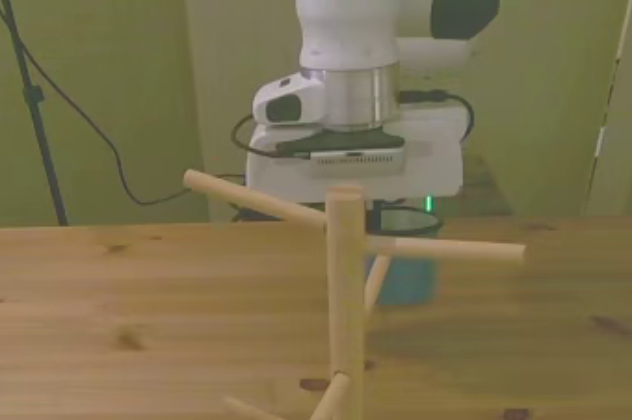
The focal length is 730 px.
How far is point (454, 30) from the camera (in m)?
0.656
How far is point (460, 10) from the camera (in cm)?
63.5
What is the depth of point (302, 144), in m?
0.658
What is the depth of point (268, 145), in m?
0.657
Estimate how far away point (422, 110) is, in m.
0.650
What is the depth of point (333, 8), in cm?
57.9
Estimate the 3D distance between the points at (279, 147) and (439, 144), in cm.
14.2
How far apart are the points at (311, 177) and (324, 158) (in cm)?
2.1
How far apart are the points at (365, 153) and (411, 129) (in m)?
0.046
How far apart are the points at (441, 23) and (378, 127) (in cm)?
11.1
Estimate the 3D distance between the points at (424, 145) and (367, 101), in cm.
7.6
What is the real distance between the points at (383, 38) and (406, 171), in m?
0.122
